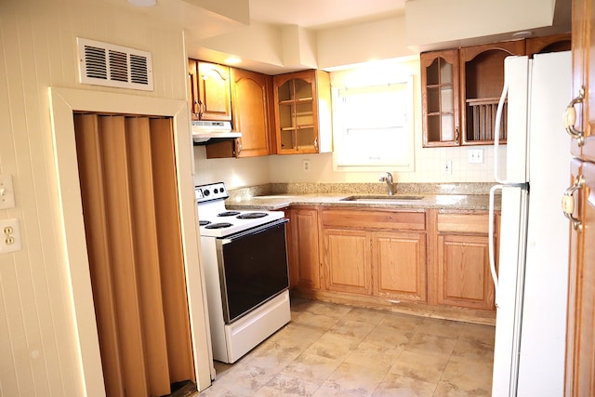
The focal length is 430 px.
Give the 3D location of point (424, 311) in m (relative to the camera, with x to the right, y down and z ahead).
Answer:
(1.04, 0.93, 3.52)

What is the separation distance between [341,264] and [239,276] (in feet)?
3.83

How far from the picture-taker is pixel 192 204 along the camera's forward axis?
252 centimetres

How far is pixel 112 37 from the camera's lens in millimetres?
2033

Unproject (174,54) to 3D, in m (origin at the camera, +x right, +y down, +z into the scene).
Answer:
(-0.68, -0.80, 2.36)

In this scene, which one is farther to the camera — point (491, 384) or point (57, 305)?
point (491, 384)

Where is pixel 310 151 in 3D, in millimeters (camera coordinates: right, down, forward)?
(121, -459, 4141)

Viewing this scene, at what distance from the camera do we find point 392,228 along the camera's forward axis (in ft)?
11.4

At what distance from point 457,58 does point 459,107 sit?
39cm

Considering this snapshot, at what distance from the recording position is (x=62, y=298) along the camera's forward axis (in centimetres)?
186

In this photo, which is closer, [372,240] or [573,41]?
[573,41]

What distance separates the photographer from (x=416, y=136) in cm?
398

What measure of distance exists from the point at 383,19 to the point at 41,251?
10.5 ft

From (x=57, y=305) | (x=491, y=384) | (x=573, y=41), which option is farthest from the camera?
(x=491, y=384)

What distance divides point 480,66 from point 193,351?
3.12 metres

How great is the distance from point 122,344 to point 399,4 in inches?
120

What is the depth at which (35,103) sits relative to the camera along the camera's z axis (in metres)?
1.74

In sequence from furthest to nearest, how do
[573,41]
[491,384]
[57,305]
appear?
[491,384]
[57,305]
[573,41]

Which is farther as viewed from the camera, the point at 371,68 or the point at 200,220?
the point at 371,68

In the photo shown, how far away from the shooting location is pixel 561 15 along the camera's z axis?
9.36 ft

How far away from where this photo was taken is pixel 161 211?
242 centimetres

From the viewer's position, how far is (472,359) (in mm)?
2768

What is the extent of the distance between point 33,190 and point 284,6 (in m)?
2.32
